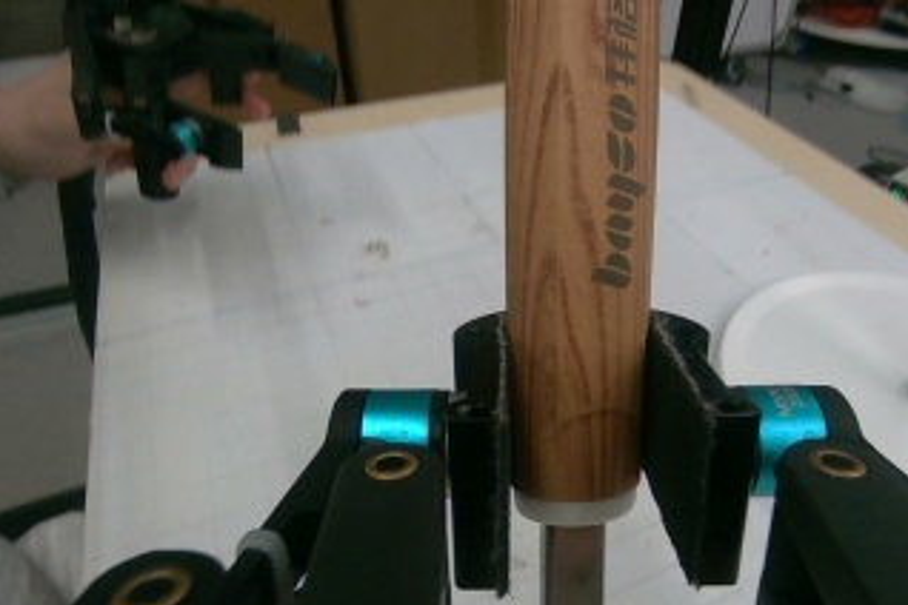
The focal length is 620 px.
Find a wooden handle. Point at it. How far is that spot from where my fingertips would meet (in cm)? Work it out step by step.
Where the fingertips would meet: pixel (559, 377), depth ≈ 11.2 cm
Wooden handle: pixel (581, 41), depth ≈ 8.5 cm
Forward = object depth - fingertip depth = 8.5 - 11.2 = -2.7 cm
Right of the fingertips ≈ 0.1 cm
Down from the fingertips ≈ -4.8 cm
Total distance = sqrt(forward^2 + right^2 + down^2) = sqrt((-2.7)^2 + 0.1^2 + (-4.8)^2) = 5.5 cm
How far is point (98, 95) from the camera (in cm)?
29.3
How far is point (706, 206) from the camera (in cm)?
46.4
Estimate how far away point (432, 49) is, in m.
1.796
